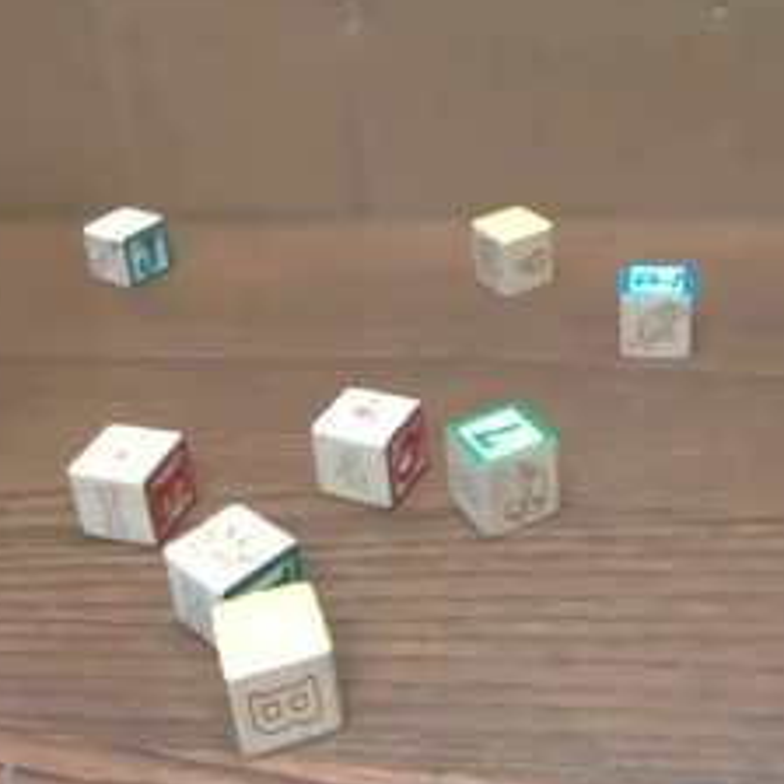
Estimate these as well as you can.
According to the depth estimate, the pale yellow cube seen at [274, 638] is 313 mm from the camera.
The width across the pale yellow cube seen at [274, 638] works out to 29 mm.
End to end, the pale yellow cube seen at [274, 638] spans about 42 mm.
